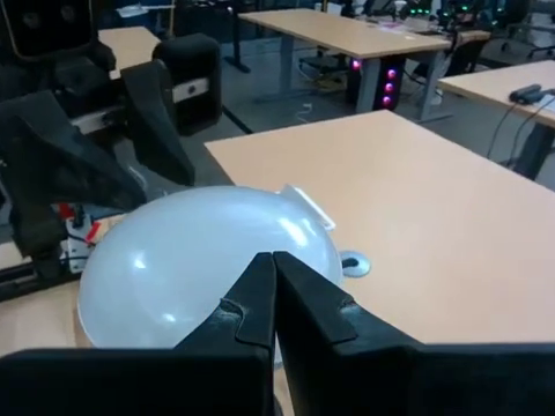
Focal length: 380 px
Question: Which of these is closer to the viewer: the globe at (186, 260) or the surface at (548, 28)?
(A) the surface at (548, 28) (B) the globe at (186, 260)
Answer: (B)

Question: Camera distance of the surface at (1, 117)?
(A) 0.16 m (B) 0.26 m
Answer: (A)

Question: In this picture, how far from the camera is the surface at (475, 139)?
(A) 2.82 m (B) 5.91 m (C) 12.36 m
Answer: (A)

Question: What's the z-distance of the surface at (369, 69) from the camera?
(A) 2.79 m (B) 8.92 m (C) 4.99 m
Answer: (A)

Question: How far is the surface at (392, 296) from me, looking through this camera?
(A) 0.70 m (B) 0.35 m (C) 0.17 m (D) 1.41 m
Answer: (A)

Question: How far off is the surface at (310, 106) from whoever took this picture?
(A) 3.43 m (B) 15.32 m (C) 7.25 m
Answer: (A)

